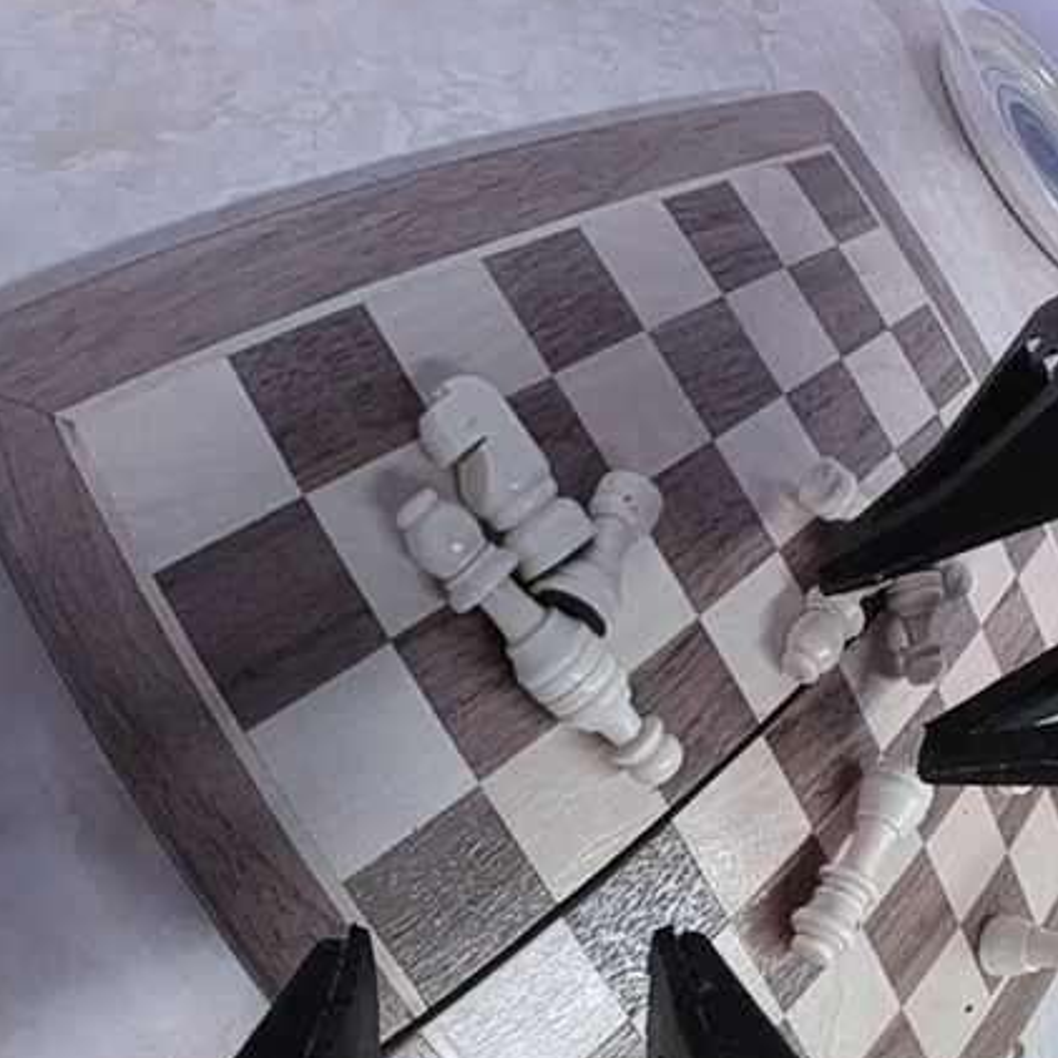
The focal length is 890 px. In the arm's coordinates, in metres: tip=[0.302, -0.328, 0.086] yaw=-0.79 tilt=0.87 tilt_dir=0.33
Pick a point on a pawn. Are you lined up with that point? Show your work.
Pawn: pixel (1014, 948)
Going straight down, the gripper lands at: (370, 923)
Offset right in the image ≈ 0.173 m
Offset up in the image ≈ -0.032 m
Image right, in the arm's axes = (cos(yaw), sin(yaw)) = (cos(-0.79), sin(-0.79)) = (0.704, -0.710)
Image up, in the arm's axes = (-sin(yaw), cos(yaw)) = (0.710, 0.704)
Move = offset right × image right + offset up × image up = 0.173 × (0.704, -0.710) + (-0.032) × (0.710, 0.704) = (0.099, -0.145) m
New position = tip + move = (0.302, -0.328) + (0.099, -0.145) = (0.401, -0.473) m
Distance to move = √(0.099² + (-0.145)²) = 0.176 m
Lined up (within 0.02 m)? 0.176 ≥ 0.02, so no
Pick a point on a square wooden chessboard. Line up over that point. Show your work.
Square wooden chessboard: pixel (694, 292)
Going straight down, the gripper lands at: (370, 923)
Offset right in the image ≈ 0.081 m
Offset up in the image ≈ 0.140 m
Image right, in the arm's axes = (cos(yaw), sin(yaw)) = (cos(-0.79), sin(-0.79)) = (0.704, -0.710)
Image up, in the arm's axes = (-sin(yaw), cos(yaw)) = (0.710, 0.704)
Move = offset right × image right + offset up × image up = 0.081 × (0.704, -0.710) + 0.140 × (0.710, 0.704) = (0.156, 0.041) m
New position = tip + move = (0.302, -0.328) + (0.156, 0.041) = (0.458, -0.287) m
Distance to move = √(0.156² + 0.041²) = 0.161 m
Lined up before the move (within 0.02 m)? 0.161 ≥ 0.02, so no
